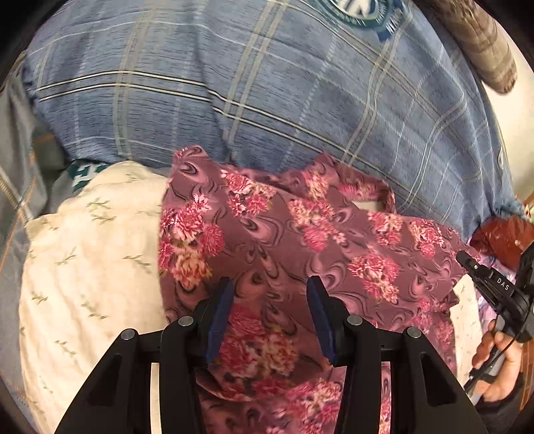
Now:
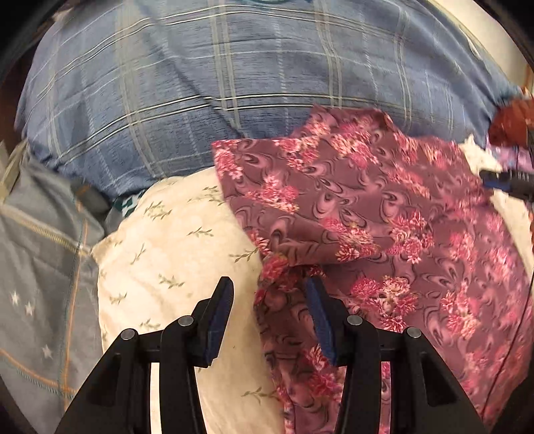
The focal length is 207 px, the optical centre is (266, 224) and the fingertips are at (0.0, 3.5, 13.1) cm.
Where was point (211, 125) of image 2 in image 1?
[201, 125]
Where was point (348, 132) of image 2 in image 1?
[345, 194]
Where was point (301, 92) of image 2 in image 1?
[317, 132]
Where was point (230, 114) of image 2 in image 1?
[227, 122]
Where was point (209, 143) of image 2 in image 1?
[189, 145]
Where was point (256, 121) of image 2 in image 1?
[253, 143]
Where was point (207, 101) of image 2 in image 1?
[209, 96]
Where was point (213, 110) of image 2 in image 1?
[211, 109]
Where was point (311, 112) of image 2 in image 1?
[317, 159]
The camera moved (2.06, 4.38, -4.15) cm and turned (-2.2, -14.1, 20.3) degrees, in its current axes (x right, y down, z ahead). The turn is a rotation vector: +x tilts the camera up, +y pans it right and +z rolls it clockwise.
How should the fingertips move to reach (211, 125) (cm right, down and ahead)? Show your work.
Match in image 1: (201, 125)
Lens distortion: too large to triangulate
Depth: about 28.1 cm
Right of the camera: about -8.5 cm
Down from the camera: about -15.1 cm
From the fingertips = (right, down, depth) - fingertips = (-8.5, -15.1, 28.1) - (0.0, 3.5, 13.1) = (-8.5, -18.6, 15.0) cm
Between the fingers? no
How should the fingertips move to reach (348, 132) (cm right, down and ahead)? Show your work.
Match in image 1: (345, 194)
Lens distortion: too large to triangulate
Depth: about 26.8 cm
Right of the camera: about 12.3 cm
Down from the camera: about -13.7 cm
From the fingertips = (right, down, depth) - fingertips = (12.3, -13.7, 26.8) - (0.0, 3.5, 13.1) = (12.3, -17.2, 13.7) cm
Between the fingers? no
